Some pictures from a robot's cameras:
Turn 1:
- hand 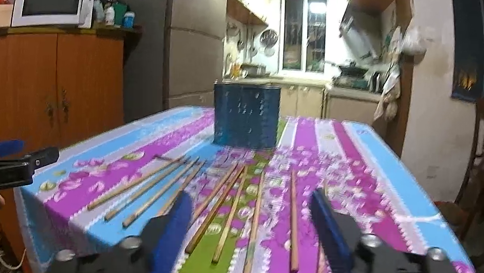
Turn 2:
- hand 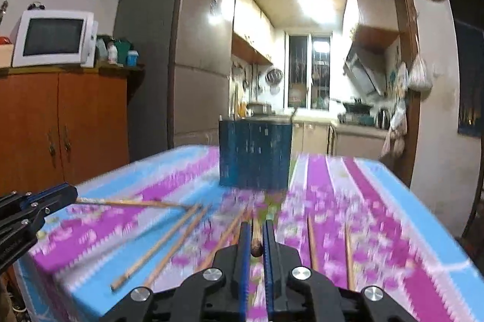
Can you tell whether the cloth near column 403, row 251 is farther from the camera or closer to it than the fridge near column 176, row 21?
closer
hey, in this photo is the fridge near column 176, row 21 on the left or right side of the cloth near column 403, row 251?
left
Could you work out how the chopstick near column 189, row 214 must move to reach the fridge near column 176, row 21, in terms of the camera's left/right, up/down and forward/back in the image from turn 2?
left by 283 mm; up by 800 mm; forward by 551 mm
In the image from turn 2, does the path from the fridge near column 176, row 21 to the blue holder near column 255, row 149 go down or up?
down
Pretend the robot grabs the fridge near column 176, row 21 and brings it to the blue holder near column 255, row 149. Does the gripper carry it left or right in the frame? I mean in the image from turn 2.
right
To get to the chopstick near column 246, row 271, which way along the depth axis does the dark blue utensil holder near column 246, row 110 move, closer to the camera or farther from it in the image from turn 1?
closer
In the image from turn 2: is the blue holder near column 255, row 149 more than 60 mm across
yes
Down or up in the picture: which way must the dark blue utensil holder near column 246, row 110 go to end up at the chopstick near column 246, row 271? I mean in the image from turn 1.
down
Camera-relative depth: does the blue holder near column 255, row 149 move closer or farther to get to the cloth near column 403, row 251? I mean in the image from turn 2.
closer
